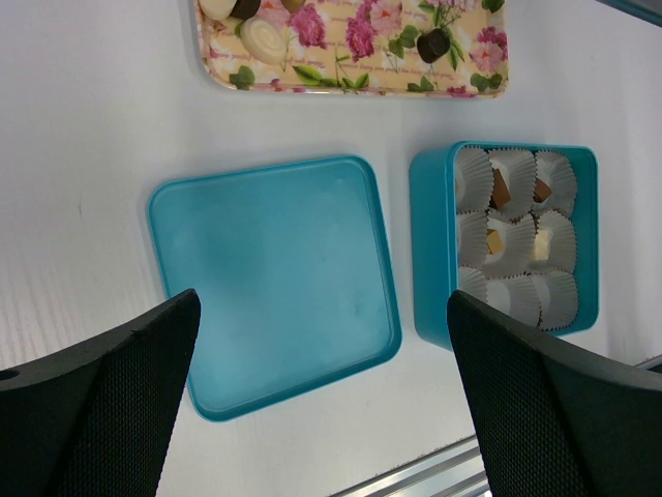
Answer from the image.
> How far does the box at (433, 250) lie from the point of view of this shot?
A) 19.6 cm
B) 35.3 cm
B)
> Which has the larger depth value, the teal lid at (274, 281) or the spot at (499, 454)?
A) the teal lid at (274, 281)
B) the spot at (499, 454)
A)
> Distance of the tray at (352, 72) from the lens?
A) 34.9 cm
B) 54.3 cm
A)
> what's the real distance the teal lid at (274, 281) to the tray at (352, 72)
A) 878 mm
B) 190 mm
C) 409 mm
B)
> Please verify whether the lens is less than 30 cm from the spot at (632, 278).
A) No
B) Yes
A)
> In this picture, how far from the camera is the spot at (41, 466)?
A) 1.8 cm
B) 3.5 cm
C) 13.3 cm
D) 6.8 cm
D)
